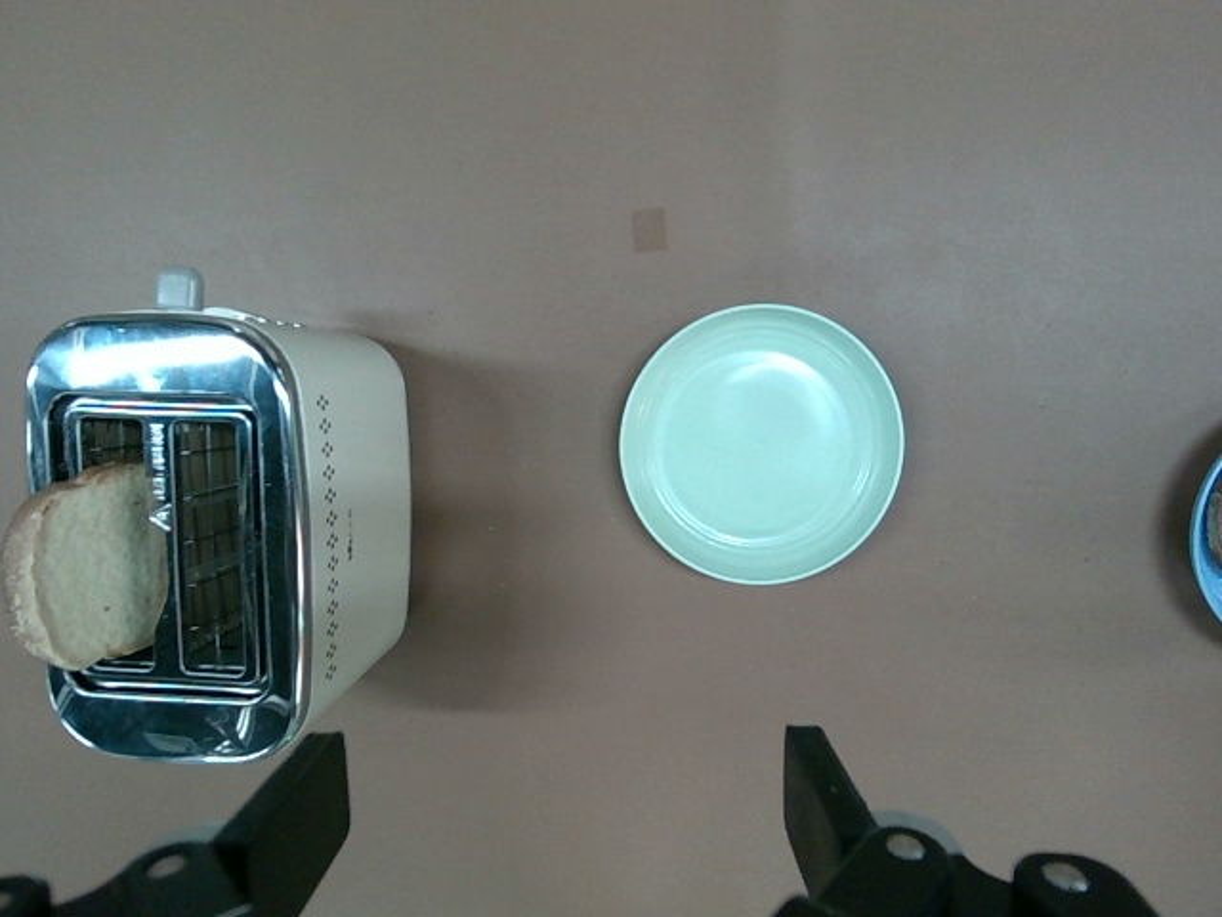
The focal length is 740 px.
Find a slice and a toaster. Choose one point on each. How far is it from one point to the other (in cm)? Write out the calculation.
Slice: pixel (83, 554), depth ≈ 37.4 cm
Toaster: pixel (264, 425), depth ≈ 38.0 cm
Difference in the image plane ≈ 11.2 cm
Depth difference = 38.0 - 37.4 = 0.6 cm
Distance = √(difference in the image plane² + depth difference²) = √(11.2² + 0.6²) = 11.2 cm
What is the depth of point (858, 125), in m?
0.515
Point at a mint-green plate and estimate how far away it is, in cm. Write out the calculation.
Pixel: (760, 434)
Edges: (626, 489), (896, 399)
Size in the image = √((896 - 626)² + (489 - 399)²) = 285 px
Actual size ≈ 19.8 cm
Depth = focal length × actual size / size in the image = 740 × 19.8 / 285 = 51.4 cm
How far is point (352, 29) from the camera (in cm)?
53.0
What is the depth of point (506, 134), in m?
0.531
